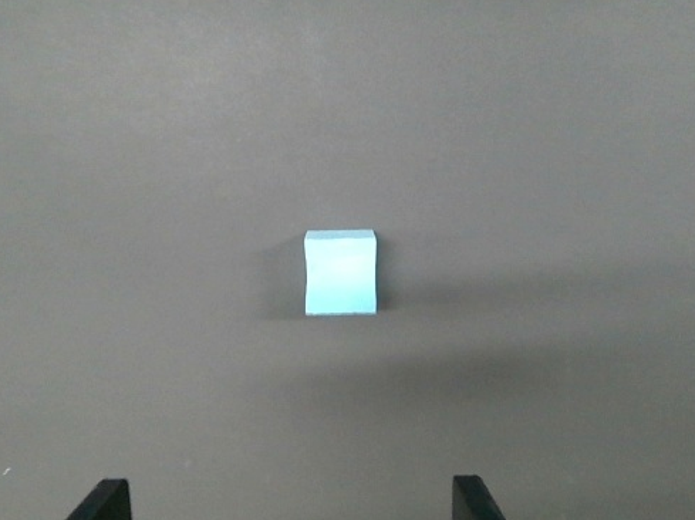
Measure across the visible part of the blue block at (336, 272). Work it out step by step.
Real size ≈ 5.3 cm
Edge pixels: (307, 272), (374, 272)
Size in pixels = 374 - 307 = 67 px
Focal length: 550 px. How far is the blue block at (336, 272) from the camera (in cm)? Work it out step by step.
Depth = focal length × real size / size in pixels = 550 × 5.3 / 67 = 43.5 cm
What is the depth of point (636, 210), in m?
0.481
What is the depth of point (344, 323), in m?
0.509
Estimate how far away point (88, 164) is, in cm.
47.5
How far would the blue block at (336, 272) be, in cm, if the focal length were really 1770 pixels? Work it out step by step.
Depth = focal length × real size / size in pixels = 1770 × 5.3 / 67 = 140.0 cm
